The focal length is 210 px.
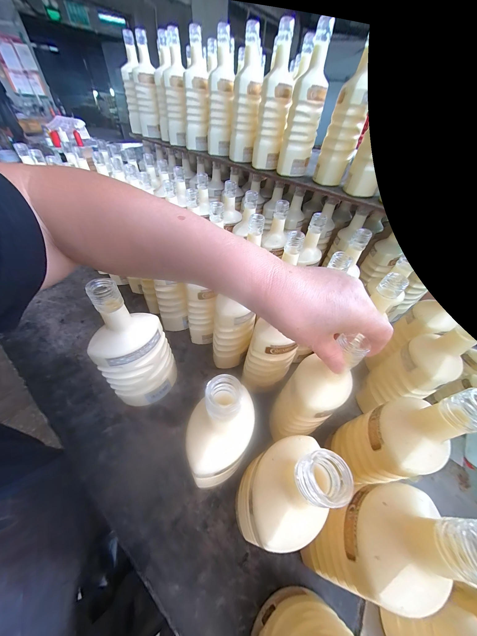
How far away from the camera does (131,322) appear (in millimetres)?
282

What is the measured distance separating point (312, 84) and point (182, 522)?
0.838 m

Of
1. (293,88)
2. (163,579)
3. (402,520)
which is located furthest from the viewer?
(293,88)

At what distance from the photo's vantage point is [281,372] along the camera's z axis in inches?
14.90

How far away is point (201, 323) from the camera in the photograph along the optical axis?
444 millimetres

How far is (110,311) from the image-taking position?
0.247 meters

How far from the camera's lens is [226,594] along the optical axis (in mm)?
252

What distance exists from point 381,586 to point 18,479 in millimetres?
304

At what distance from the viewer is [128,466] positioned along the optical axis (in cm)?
32.5

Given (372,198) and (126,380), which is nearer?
(126,380)

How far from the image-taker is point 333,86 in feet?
1.765

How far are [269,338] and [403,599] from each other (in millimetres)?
245

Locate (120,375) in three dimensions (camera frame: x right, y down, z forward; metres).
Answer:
(-0.175, 0.086, 0.305)

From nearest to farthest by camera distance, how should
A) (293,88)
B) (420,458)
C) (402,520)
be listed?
1. (402,520)
2. (420,458)
3. (293,88)

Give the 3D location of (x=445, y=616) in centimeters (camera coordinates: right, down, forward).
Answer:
(35.4, 51.0, 35.2)

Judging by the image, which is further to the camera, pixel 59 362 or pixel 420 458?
pixel 59 362

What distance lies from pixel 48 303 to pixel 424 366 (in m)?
0.815

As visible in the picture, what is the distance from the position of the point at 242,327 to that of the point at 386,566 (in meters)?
0.293

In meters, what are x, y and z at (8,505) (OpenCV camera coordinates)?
(-0.186, 0.152, 0.166)

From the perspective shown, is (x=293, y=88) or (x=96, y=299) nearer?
(x=96, y=299)

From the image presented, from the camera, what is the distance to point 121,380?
1.029 ft

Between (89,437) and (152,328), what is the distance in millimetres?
232

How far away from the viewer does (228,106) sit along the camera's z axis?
56.7 centimetres
